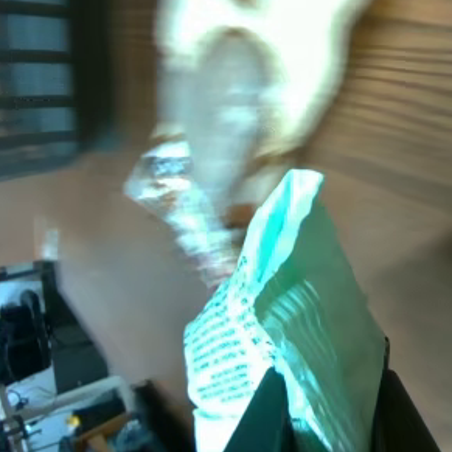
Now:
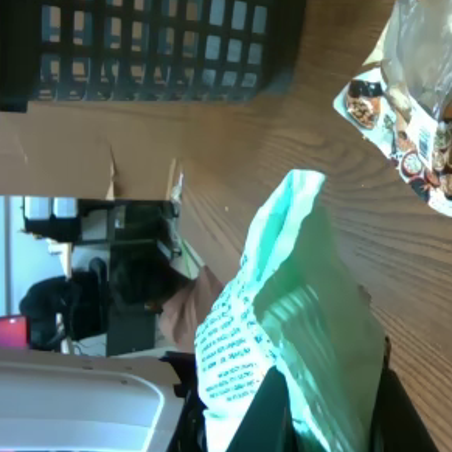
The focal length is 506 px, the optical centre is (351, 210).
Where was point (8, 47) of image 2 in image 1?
out of view
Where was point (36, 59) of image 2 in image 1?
out of view
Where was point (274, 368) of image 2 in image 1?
on the gripper
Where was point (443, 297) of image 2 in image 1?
hidden
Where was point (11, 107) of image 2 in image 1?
out of view
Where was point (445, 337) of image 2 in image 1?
out of view
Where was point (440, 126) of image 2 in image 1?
[227, 236]
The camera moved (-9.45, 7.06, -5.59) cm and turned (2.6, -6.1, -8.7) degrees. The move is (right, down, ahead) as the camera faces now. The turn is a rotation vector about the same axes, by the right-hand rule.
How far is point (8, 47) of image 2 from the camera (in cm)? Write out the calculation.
In image 1: out of view, so can't triangulate
Estimated depth ≈ 39.1 cm
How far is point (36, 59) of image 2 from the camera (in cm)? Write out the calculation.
In image 1: out of view, so can't triangulate
Estimated depth ≈ 40.9 cm
